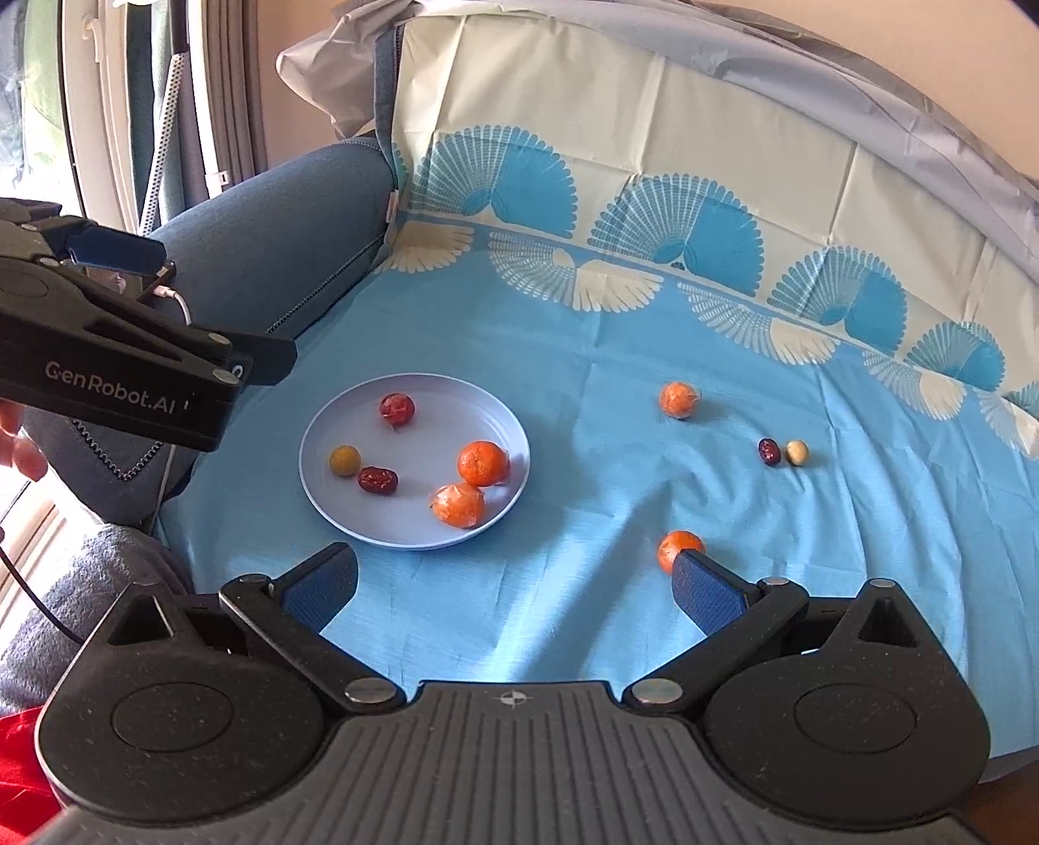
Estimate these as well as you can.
(1) Seen in the photo, is the bare tangerine at pixel (482, 463) positioned left or right of the pale round fruit at pixel (797, 452)?
Solution: left
(2) Moving the pale round fruit at pixel (797, 452) toward the yellow-green fruit at pixel (345, 460): is that a move to the left or to the right in this view?
Solution: left
(3) How should the blue patterned cloth at pixel (585, 364) be displaced, using the camera's left/right, up/down and forward/back directions, so that it sits where the red date at pixel (377, 481) is? I need it in cm. Positive means right and up and forward.
Solution: [-18.7, -11.6, -16.2]
(4) i want the wrapped tangerine at pixel (458, 506) where the pale blue plate at pixel (325, 514) is. how far left/right, up/down and forward/back in camera terms? I need it in cm. Count right and up and forward as positive.
Solution: [-9.8, -0.6, -2.0]
(5) To end up at the blue patterned cloth at pixel (585, 364), does the bare tangerine at pixel (482, 463) have to move farther from the camera or closer to it?
Solution: farther
(6) Is the pale blue plate at pixel (325, 514) narrower than 9.2 cm or not?
Solution: No
(7) Is the bare tangerine at pixel (482, 463) narrow enough for gripper fingers that max out at 8 cm?
Solution: Yes
